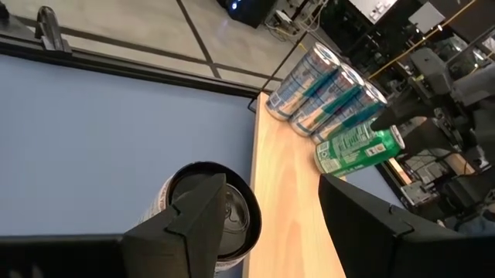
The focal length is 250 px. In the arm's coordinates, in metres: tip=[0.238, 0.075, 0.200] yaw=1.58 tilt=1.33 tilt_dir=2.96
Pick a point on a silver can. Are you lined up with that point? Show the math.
Silver can: at (241, 212)
Where the gripper would land if lowered straight down: (229, 221)
Error right in the image ≈ 0.007 m
Error up in the image ≈ 0.007 m
Image right, in the arm's axes = (cos(yaw), sin(yaw)) = (cos(1.58), sin(1.58)) = (-0.009, 1.000)
Image up, in the arm's axes = (-sin(yaw), cos(yaw)) = (-1.000, -0.009)
Move = error right × image right + error up × image up = 0.007 × (-0.009, 1.000) + 0.007 × (-1.000, -0.009) = (-0.007, 0.007) m
Goal = tip + move = (0.238, 0.075) + (-0.007, 0.007) = (0.231, 0.082) m
Length of the move = √((-0.007)² + 0.007²) = 0.010 m
Lined up (within 0.02 m)? 0.010 < 0.02, so yes
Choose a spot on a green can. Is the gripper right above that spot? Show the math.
Green can: at (360, 147)
Where the gripper would land if lowered straight down: (229, 221)
Error right in the image ≈ 0.206 m
Error up in the image ≈ 0.208 m
Image right, in the arm's axes = (cos(yaw), sin(yaw)) = (cos(1.58), sin(1.58)) = (-0.009, 1.000)
Image up, in the arm's axes = (-sin(yaw), cos(yaw)) = (-1.000, -0.009)
Move = error right × image right + error up × image up = 0.206 × (-0.009, 1.000) + 0.208 × (-1.000, -0.009) = (-0.210, 0.204) m
Goal = tip + move = (0.238, 0.075) + (-0.210, 0.204) = (0.028, 0.279) m
Length of the move = √((-0.210)² + 0.204²) = 0.293 m
Lined up (within 0.02 m)? 0.293 ≥ 0.02, so no
